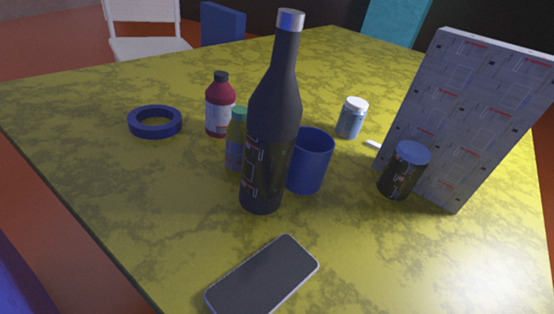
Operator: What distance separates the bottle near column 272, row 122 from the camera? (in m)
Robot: 0.339 m
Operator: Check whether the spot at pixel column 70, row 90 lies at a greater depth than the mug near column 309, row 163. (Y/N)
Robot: Y
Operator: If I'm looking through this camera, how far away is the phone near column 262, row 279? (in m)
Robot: 0.355 m
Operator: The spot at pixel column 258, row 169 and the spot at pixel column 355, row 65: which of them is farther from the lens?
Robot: the spot at pixel column 355, row 65
